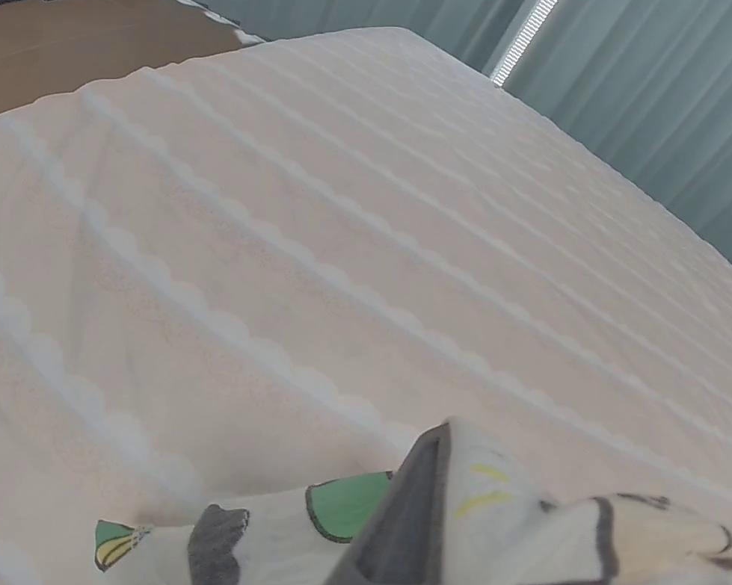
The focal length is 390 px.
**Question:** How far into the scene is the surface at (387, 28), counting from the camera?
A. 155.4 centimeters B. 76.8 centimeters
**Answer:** B

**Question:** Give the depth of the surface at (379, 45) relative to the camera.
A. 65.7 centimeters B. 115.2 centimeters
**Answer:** A

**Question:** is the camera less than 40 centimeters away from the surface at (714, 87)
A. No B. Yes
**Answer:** A

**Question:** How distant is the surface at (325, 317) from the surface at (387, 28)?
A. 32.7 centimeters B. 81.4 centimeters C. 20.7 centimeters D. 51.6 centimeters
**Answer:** B

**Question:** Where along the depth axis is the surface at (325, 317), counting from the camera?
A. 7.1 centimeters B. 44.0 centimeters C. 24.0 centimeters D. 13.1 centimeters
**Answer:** C

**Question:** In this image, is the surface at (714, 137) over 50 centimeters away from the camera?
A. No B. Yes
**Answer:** B

